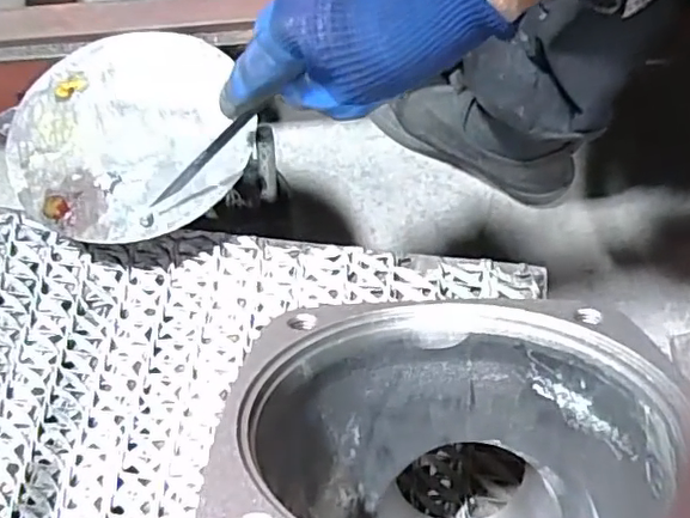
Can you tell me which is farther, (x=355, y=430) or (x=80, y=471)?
(x=80, y=471)

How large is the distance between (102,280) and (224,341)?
0.317 ft

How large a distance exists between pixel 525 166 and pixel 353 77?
34.0 cm

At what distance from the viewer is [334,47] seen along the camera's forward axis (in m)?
0.32

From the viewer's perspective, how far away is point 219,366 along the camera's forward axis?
0.43 meters

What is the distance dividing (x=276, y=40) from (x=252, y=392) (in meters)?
0.18

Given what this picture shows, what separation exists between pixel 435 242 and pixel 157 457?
359 millimetres

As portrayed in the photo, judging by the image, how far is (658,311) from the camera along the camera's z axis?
0.62 meters

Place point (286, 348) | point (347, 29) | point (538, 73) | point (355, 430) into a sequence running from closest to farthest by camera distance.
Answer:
point (286, 348)
point (355, 430)
point (347, 29)
point (538, 73)

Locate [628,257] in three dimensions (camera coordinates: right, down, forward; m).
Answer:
(0.275, -0.001, 0.644)

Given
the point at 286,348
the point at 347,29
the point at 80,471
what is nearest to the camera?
the point at 286,348

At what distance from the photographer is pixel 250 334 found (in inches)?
17.21

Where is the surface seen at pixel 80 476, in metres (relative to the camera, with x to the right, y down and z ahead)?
(-0.161, 0.132, 0.408)

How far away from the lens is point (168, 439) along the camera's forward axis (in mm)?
413

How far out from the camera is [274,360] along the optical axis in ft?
0.81

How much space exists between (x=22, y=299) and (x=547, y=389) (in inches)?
13.96

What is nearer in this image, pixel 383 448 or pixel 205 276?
pixel 383 448

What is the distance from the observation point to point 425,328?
11.04 inches

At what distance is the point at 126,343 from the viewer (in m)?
0.44

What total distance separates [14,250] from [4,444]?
0.432 ft

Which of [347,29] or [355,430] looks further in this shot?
[347,29]

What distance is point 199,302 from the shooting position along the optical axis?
44.7 cm

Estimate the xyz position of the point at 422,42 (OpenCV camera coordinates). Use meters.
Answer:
(0.036, -0.101, 0.311)
